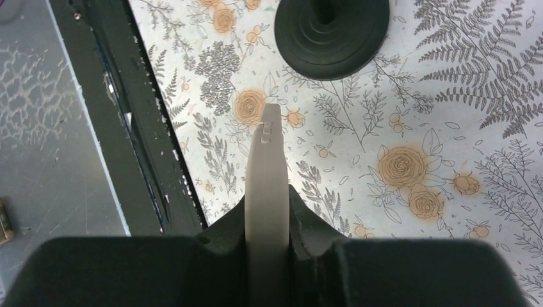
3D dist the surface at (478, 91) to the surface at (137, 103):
38.5 cm
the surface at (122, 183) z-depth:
38.5 cm
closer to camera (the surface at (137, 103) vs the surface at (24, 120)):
The surface at (137, 103)
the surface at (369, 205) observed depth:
28.1 cm
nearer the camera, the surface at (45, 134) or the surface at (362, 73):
The surface at (362, 73)
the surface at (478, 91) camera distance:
24.3 cm
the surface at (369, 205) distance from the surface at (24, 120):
54.4 cm
